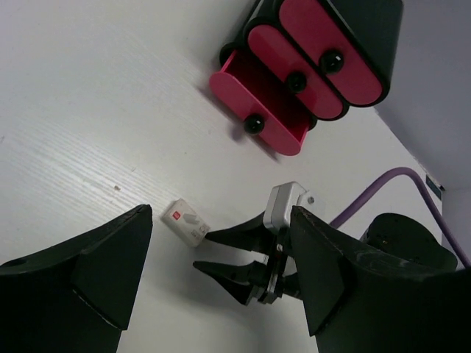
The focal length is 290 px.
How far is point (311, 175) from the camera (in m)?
0.531
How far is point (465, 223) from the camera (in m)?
0.844
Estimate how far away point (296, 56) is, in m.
0.378
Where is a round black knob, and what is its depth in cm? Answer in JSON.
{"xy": [331, 62], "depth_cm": 34.6}
